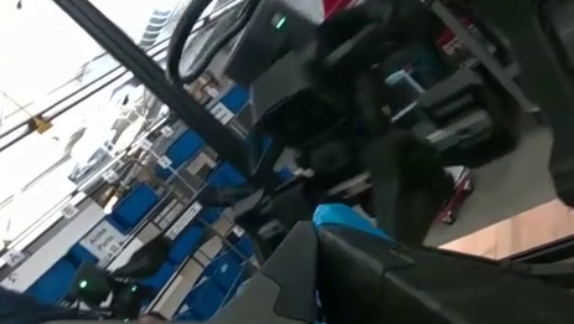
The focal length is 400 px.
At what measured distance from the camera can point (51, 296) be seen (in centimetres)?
267.7

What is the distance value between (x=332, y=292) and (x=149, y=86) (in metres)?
0.60

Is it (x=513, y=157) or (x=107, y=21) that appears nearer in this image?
(x=107, y=21)

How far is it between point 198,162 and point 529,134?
2588 mm

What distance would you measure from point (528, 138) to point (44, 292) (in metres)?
3.21

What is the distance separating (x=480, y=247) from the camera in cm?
72.5

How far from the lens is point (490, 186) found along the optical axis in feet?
7.24

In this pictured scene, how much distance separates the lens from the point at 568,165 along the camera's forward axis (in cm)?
45.4

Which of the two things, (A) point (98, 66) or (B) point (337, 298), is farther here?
(A) point (98, 66)

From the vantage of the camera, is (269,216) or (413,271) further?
(269,216)

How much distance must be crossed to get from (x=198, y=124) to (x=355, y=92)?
404 millimetres

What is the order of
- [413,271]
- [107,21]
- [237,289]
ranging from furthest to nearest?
[237,289] → [107,21] → [413,271]

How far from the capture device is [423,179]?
22.7 centimetres

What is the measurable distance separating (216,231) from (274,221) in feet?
11.75

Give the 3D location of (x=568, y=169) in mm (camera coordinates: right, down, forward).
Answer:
(314, 8, 454)

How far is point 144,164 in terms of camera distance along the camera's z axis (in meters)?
3.60

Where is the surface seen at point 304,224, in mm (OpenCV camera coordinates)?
(4, 16, 101)

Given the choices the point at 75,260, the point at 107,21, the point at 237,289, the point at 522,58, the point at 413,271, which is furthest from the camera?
the point at 237,289

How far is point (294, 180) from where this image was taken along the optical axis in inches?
10.56

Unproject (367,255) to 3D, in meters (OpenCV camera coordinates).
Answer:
(0.014, 0.017, 0.072)

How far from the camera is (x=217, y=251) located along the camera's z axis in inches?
143.16

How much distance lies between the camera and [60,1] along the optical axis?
59.1 centimetres

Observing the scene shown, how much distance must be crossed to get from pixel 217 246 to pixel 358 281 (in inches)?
146.34
